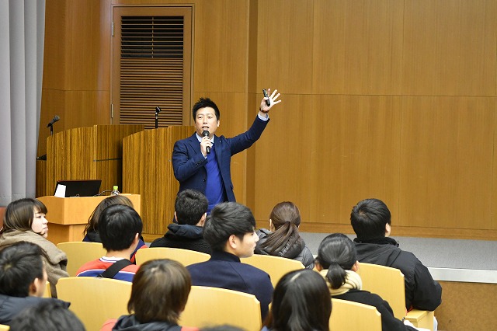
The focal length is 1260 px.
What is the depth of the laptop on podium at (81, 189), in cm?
1038.5
